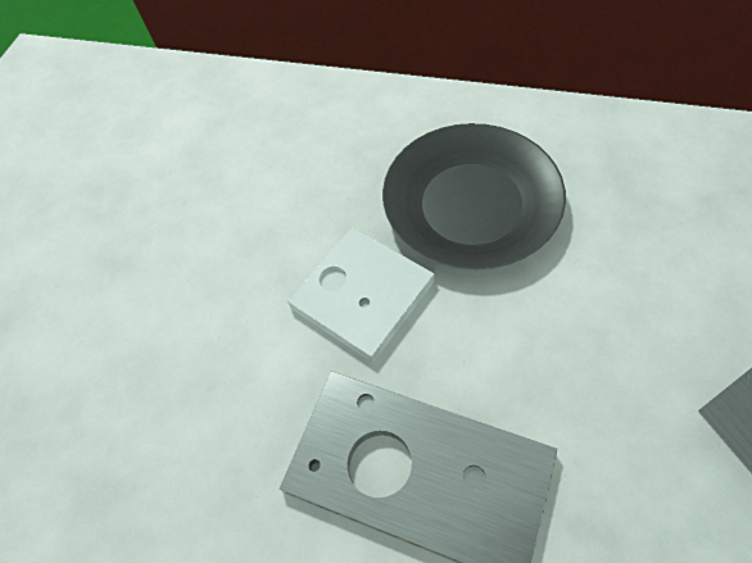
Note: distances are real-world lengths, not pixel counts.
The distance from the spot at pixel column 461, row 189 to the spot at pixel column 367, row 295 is 14.7 centimetres.
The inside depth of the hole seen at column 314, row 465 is 1.1 centimetres.
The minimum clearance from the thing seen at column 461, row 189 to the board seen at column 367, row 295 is 1.0 centimetres.
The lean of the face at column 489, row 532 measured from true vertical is 90°.
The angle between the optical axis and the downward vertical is 29°.
